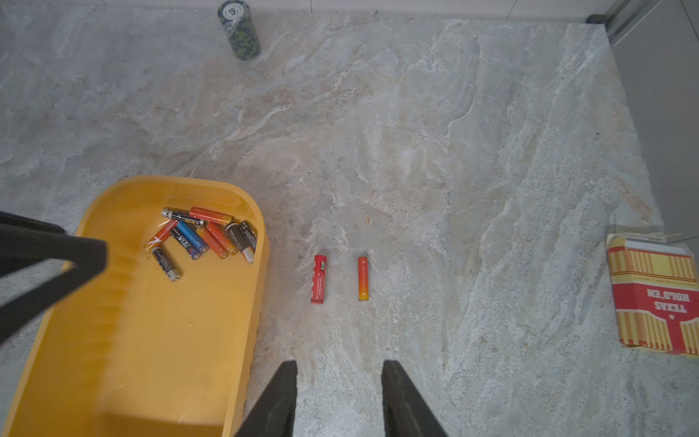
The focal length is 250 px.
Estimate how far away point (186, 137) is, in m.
0.322
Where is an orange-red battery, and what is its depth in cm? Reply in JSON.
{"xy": [362, 258], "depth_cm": 27.0}
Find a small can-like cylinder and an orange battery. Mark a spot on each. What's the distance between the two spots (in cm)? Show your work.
Small can-like cylinder: pixel (158, 254), depth ≈ 27.4 cm
Orange battery: pixel (200, 213), depth ≈ 27.7 cm
Difference in the image plane ≈ 6.2 cm
Depth difference = 27.7 - 27.4 = 0.3 cm
Total distance = sqrt(difference in the image plane^2 + depth difference^2) = sqrt(6.2^2 + 0.3^2) = 6.2 cm
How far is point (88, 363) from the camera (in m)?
0.245
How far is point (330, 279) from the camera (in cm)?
27.3
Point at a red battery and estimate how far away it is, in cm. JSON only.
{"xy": [319, 270], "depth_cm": 26.3}
